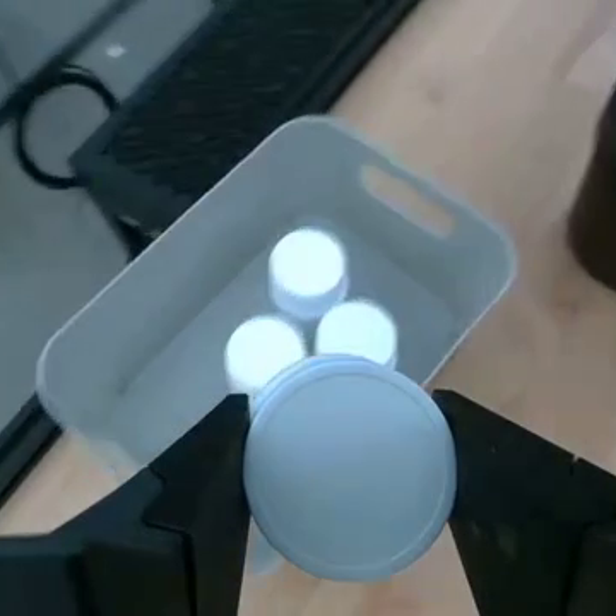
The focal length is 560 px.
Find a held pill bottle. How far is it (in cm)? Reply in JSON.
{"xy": [351, 462], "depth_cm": 8.8}
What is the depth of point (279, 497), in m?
0.09
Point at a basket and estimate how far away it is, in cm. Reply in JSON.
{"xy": [182, 295], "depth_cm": 30.4}
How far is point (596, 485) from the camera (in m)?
0.07
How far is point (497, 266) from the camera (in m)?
0.26
